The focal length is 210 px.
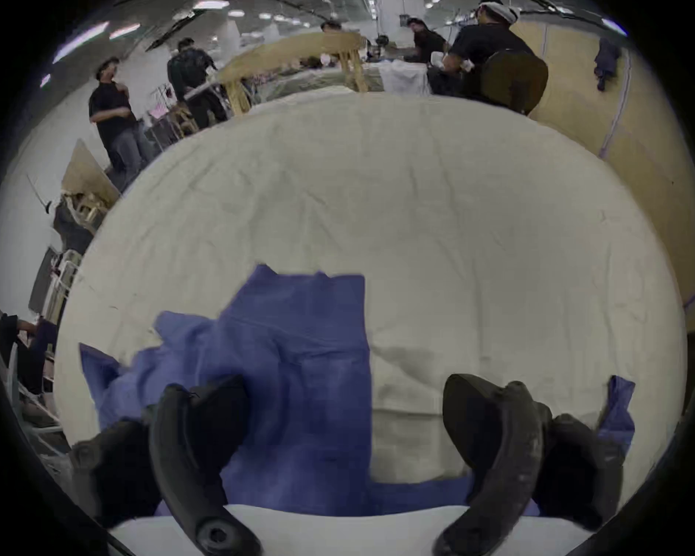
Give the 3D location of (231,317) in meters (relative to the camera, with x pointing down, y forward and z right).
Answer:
(0.029, 0.139, -0.086)

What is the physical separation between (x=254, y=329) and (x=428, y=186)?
0.205 meters

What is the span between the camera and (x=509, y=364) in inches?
4.05

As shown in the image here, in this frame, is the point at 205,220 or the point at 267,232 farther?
the point at 205,220

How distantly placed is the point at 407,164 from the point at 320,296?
0.186 meters

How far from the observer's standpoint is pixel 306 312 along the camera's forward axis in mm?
137

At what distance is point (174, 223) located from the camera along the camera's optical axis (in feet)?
0.756

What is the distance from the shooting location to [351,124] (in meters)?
0.305

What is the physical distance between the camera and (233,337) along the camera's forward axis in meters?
0.129

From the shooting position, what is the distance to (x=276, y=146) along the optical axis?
29.1 centimetres

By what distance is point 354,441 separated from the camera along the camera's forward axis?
9.5cm

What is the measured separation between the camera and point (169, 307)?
6.26 inches

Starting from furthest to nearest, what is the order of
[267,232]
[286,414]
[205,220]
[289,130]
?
[289,130]
[205,220]
[267,232]
[286,414]

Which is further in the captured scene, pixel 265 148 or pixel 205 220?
pixel 265 148

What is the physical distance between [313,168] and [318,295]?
17.2cm

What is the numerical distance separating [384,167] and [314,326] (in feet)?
0.624

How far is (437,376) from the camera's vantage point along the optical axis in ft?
0.357

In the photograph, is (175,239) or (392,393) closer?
(392,393)

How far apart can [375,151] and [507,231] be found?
7.31 inches

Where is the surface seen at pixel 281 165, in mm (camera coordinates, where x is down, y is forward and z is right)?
(-153, 250, -90)

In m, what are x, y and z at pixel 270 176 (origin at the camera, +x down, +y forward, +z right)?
(-0.131, 0.239, -0.100)

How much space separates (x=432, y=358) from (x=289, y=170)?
0.839 ft

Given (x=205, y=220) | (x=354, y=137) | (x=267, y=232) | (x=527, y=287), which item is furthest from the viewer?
(x=354, y=137)
